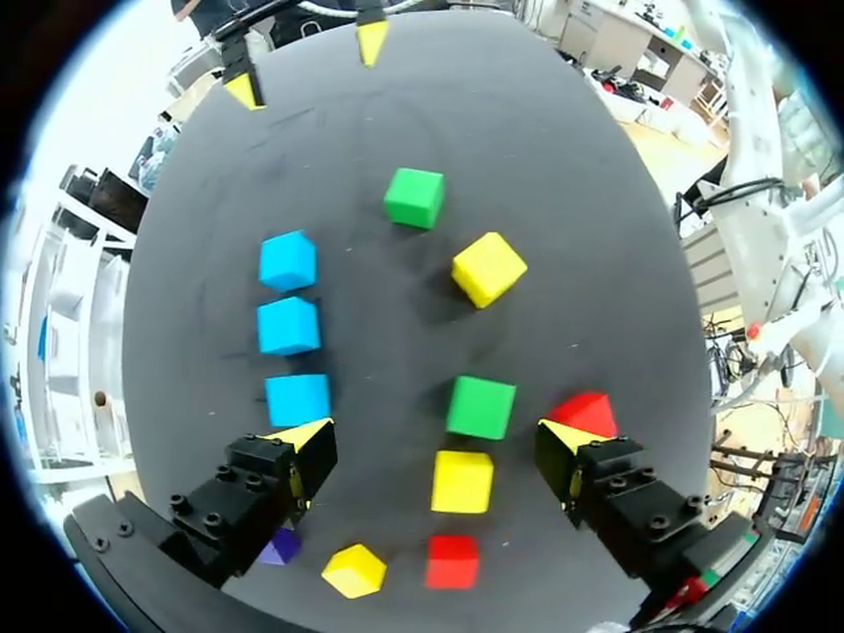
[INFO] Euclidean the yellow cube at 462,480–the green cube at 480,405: 2 inches
